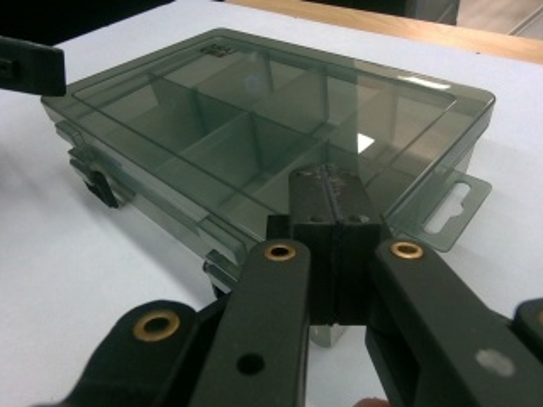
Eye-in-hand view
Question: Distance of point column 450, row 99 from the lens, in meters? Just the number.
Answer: 0.171

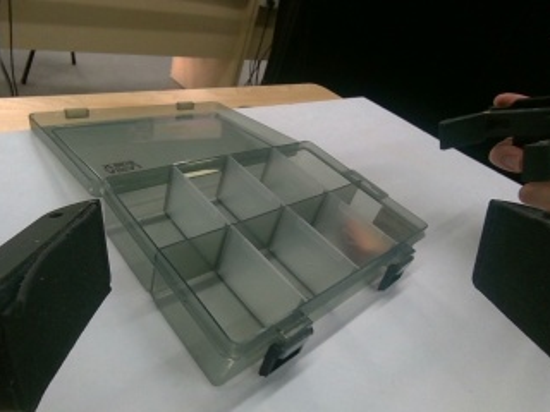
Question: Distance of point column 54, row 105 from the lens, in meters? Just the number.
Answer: 0.382

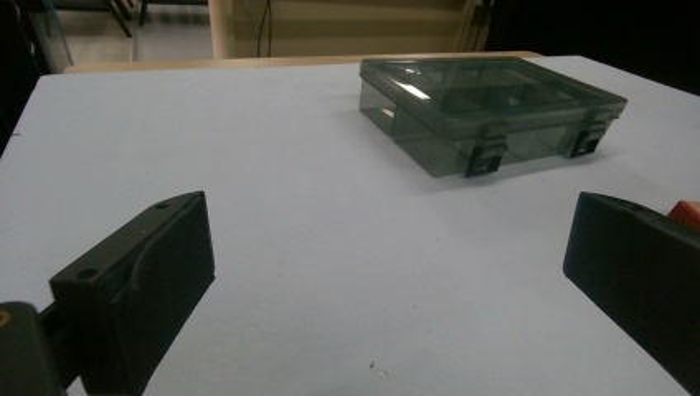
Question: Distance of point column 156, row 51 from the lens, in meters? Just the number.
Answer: 2.477

